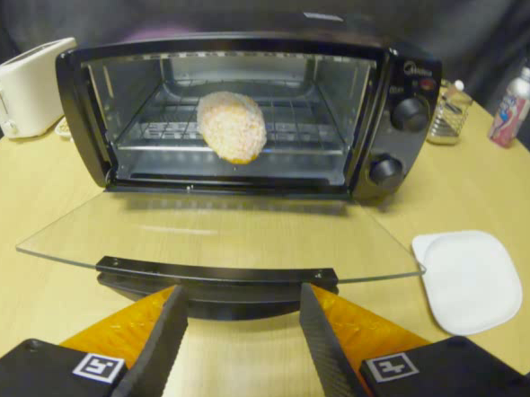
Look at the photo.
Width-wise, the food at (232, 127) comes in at 2.3 inches.
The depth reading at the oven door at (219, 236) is 11.3 inches.
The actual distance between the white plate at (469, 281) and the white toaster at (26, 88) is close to 26.9 inches.
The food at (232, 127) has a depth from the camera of 9.5 inches.
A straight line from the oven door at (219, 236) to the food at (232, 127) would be 4.9 inches long.
